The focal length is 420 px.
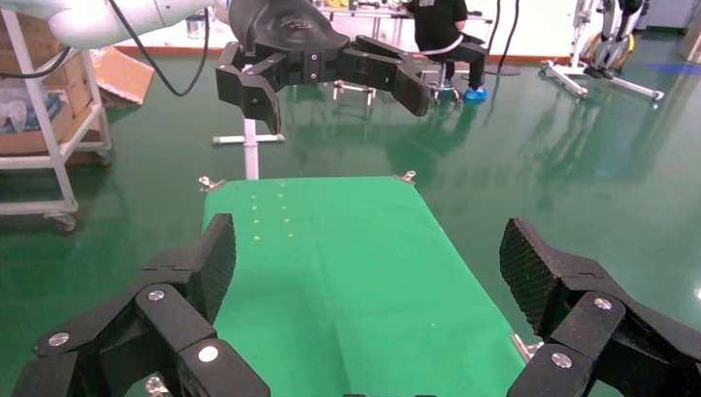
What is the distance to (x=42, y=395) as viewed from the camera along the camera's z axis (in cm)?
7.2

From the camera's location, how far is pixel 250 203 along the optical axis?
1.090 metres

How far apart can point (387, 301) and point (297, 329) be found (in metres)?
0.182

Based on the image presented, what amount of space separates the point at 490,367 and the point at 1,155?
5.937 feet

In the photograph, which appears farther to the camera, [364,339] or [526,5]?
[526,5]

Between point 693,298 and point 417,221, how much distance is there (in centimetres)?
128.3

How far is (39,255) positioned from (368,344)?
56.46 inches

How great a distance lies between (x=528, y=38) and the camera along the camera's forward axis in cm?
388.3

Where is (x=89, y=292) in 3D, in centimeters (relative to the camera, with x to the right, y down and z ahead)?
(-87.5, 31.4, 138.3)

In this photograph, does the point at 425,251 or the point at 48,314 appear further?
the point at 48,314

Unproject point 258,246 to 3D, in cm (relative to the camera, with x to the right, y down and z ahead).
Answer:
(-20.7, 10.9, 94.1)

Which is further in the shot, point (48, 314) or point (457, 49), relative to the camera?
point (457, 49)

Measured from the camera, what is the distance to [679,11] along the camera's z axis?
14.139 ft

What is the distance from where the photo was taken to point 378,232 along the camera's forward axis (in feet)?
3.267

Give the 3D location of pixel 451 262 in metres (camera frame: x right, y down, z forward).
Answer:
(0.217, 0.138, 0.911)

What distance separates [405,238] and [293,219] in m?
0.275

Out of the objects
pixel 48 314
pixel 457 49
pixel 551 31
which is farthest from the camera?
pixel 551 31

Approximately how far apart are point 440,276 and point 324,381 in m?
0.336

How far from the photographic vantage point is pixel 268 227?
3.292 ft

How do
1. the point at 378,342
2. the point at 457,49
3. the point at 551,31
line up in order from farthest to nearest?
the point at 551,31 > the point at 457,49 > the point at 378,342

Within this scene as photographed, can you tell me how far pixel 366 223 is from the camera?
1025 mm

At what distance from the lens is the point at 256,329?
2.421 feet

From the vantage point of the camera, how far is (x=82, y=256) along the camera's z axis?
1528 mm
